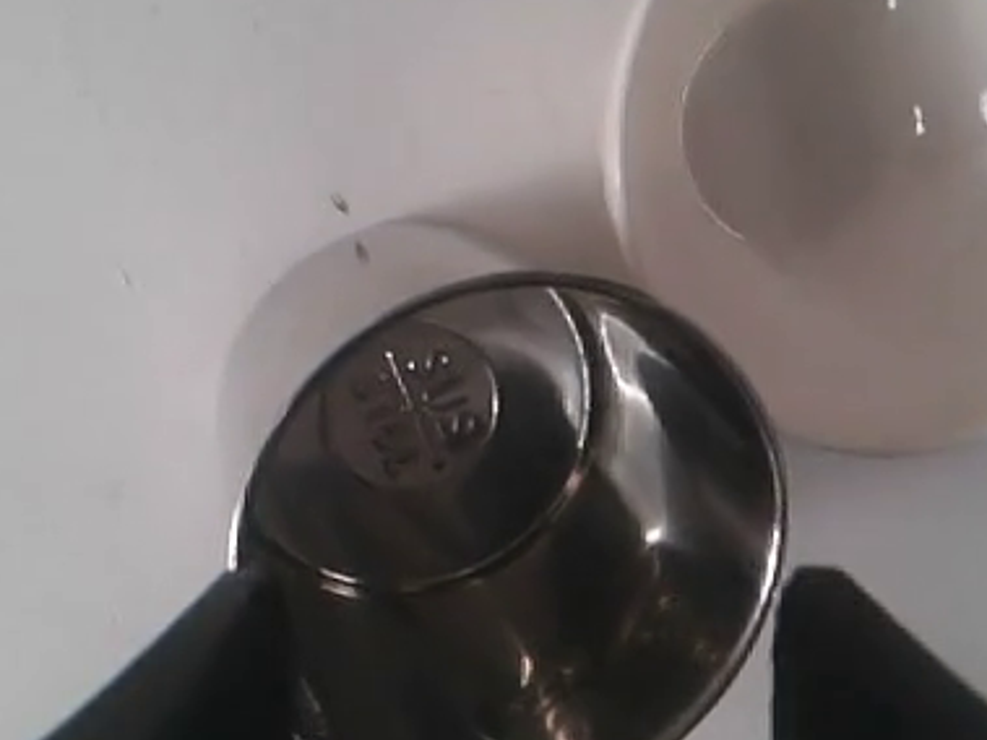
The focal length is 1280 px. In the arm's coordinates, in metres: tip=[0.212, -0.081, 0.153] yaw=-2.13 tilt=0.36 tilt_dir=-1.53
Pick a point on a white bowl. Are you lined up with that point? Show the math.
White bowl: at (904, 123)
Spot straight below the gripper: (322, 379)
Gap right in the picture ≈ 0.123 m
Gap up in the picture ≈ 0.049 m
Picture right, in the arm's axes = (cos(yaw), sin(yaw)) = (cos(-2.13), sin(-2.13)) = (-0.531, -0.848)
Picture up, in the arm's axes = (-sin(yaw), cos(yaw)) = (0.848, -0.531)
Move = gap right × picture right + gap up × picture up = 0.123 × (-0.531, -0.848) + 0.049 × (0.848, -0.531) = (-0.024, -0.130) m
Goal = tip + move = (0.212, -0.081) + (-0.024, -0.130) = (0.188, -0.211) m
Distance to move = √((-0.024)² + (-0.130)²) = 0.132 m
Lined up (within 0.02 m)? 0.132 ≥ 0.02, so no
